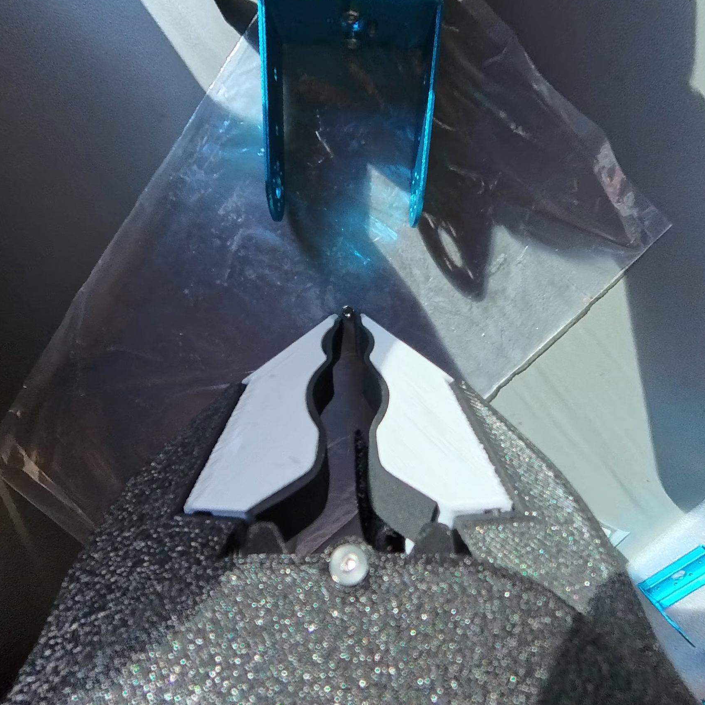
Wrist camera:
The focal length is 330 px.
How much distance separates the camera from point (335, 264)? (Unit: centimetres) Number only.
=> 14.8
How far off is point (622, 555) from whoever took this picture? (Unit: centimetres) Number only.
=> 19.6
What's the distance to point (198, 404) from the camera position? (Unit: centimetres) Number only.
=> 16.9
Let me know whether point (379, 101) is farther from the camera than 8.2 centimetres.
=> Yes
